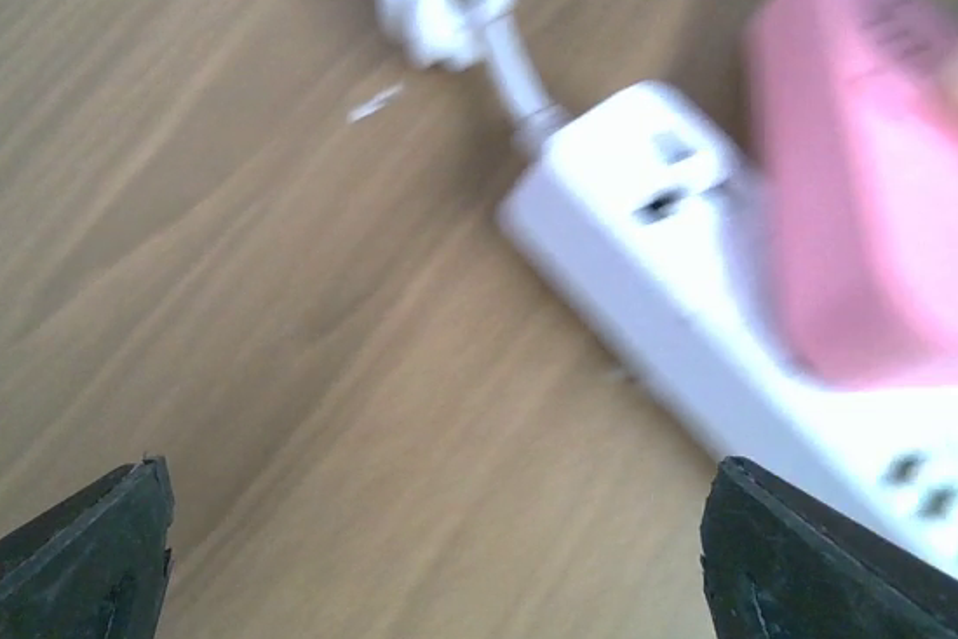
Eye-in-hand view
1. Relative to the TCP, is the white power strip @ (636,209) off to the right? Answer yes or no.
Yes.
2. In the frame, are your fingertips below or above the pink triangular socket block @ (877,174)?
The fingertips appear below the pink triangular socket block @ (877,174) in the frame.
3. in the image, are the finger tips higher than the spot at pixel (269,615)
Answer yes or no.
Yes.
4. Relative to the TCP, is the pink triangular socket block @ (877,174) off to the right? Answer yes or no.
Yes.
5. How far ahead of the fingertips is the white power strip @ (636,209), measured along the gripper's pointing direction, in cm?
Roughly 8.7 cm ahead of the tips.
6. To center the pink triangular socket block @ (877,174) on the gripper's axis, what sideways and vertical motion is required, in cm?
Shift 9.9 cm right and 2.4 cm up.
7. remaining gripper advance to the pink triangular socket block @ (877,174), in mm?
That'd be 73 mm.
